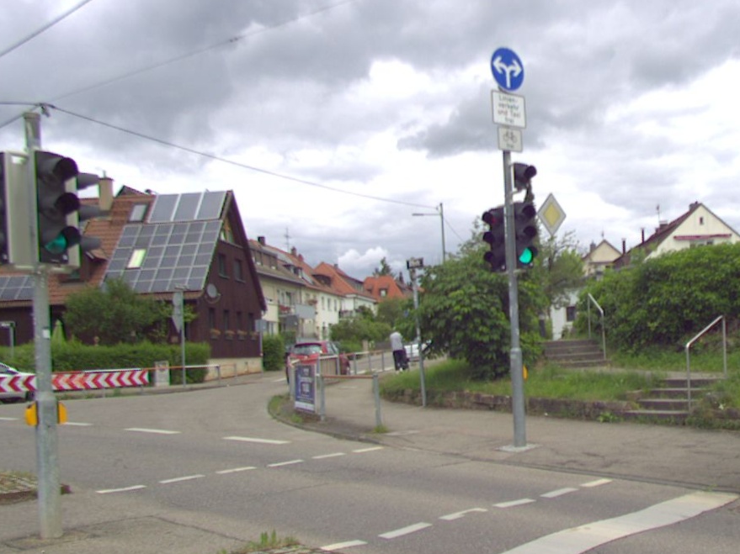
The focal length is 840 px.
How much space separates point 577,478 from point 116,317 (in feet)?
103

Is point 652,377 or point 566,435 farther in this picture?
point 652,377

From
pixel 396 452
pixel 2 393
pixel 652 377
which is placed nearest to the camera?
pixel 396 452

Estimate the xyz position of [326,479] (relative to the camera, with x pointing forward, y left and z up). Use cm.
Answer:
(1003, 49, -235)

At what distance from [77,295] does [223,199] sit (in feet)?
32.9

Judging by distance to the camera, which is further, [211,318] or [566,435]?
[211,318]

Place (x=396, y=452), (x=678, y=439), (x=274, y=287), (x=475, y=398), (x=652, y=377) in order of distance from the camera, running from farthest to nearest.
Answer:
(x=274, y=287) → (x=475, y=398) → (x=652, y=377) → (x=396, y=452) → (x=678, y=439)

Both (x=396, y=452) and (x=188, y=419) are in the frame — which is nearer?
(x=396, y=452)

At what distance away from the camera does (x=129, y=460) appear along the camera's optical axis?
12.7m

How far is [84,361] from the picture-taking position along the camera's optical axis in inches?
1446

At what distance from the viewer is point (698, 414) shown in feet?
36.9

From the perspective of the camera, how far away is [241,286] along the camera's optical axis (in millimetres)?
47084

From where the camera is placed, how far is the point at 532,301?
1593cm

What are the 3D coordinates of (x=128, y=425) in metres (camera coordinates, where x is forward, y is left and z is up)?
(18.62, 5.00, -3.09)

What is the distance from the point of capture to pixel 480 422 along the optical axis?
14355 mm

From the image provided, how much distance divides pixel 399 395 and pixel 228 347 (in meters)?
27.6

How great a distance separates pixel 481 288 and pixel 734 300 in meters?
4.80

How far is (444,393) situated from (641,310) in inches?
166

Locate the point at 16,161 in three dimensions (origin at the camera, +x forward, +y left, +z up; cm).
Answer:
(723, 272, 86)

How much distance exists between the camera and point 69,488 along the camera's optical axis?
10393mm

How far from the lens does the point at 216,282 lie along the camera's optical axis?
43225mm

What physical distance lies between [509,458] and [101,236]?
37284mm

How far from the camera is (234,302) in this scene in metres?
45.6
